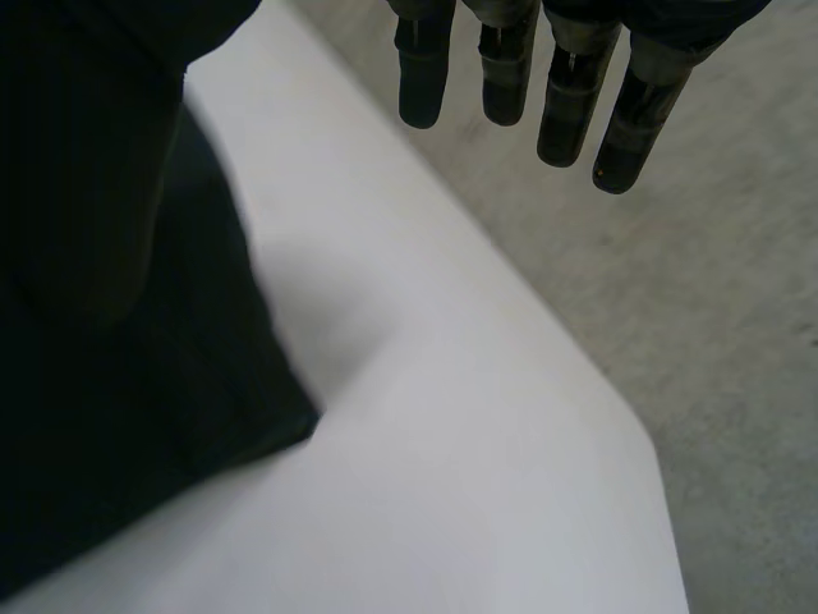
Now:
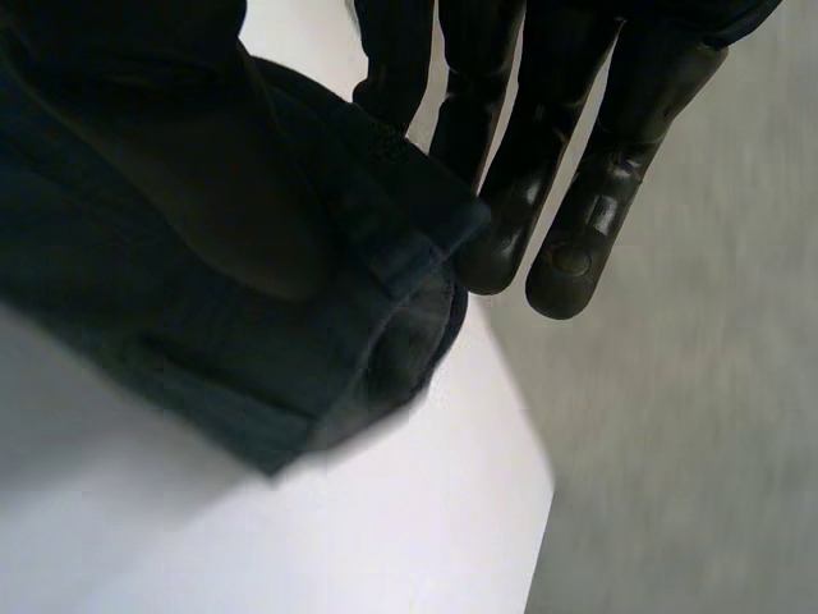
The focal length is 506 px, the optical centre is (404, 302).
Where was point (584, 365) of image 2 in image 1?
[649, 300]
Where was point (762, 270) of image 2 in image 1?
out of view
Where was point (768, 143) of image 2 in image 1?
out of view
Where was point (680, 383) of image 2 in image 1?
[760, 288]
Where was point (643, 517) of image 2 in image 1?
[754, 440]
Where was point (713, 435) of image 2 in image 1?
[812, 333]
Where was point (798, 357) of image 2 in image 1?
out of view
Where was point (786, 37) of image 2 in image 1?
out of view
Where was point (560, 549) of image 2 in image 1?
[672, 497]
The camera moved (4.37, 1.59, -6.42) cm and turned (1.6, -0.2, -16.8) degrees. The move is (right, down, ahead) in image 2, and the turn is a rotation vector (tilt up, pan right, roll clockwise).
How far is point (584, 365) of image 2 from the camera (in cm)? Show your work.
Same point in image 1: (649, 300)
Lens distortion: small
Without the rotation = (649, 300) rotated by (-1.6, 0.2, 16.8) degrees = (640, 385)
Parallax in x = 640 - 584 = 56 px
Pixels from centre = 640 - 404 = 236 px
Depth = (focal length · move right - pixels from centre · move ahead) / parallax = (506 · 4.37 - 236 · (-6.42)) / 56 = (2211.22 - (-1515.12)) / 56 = 3726.34 / 56 = 66.5 cm
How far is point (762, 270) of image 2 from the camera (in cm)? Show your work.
Same point in image 1: out of view, so can't triangulate
Depth ≈ 55.8 cm
